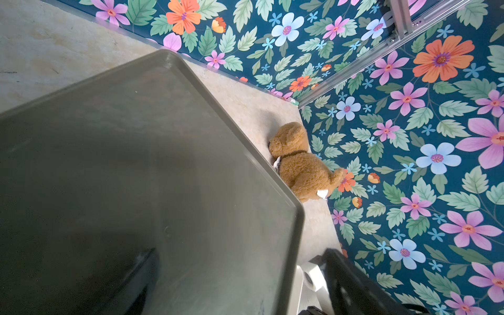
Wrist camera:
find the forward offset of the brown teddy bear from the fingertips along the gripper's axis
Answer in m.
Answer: 0.346
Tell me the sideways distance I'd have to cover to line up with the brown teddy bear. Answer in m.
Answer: right: 0.161
